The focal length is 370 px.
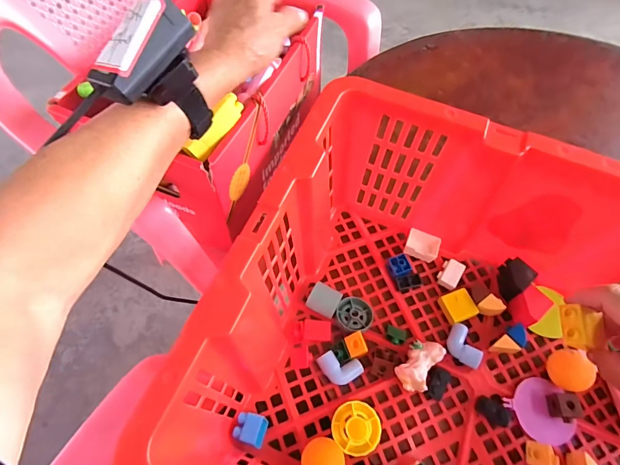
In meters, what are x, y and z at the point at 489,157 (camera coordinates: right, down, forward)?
(0.160, -0.067, 0.330)

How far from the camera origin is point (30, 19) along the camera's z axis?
50.0 cm

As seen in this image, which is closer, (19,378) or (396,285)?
(19,378)

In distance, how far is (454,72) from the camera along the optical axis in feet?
1.990

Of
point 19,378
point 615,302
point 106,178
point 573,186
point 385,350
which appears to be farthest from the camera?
point 385,350

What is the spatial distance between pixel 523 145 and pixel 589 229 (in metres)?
0.115

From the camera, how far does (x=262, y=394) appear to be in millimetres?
359

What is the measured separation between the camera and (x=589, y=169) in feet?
1.005

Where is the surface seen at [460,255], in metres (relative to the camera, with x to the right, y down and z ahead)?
(0.178, 0.027, 0.438)

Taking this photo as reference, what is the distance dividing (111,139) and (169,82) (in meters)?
0.053

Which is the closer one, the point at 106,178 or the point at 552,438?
the point at 106,178

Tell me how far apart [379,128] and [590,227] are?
220 millimetres

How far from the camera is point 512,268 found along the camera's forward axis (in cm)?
39.2

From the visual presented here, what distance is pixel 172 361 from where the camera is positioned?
223 mm

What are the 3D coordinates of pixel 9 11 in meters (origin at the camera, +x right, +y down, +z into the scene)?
(-0.387, -0.284, 0.478)

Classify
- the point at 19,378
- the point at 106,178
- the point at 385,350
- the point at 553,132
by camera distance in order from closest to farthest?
1. the point at 19,378
2. the point at 106,178
3. the point at 385,350
4. the point at 553,132

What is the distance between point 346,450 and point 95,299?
847 mm

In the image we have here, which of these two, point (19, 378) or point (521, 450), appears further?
point (521, 450)

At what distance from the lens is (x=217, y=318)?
23.7 cm

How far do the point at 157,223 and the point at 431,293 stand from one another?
325 millimetres

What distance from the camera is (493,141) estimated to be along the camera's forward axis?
0.319 m

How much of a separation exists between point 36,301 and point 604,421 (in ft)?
1.602

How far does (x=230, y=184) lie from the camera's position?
0.472 meters
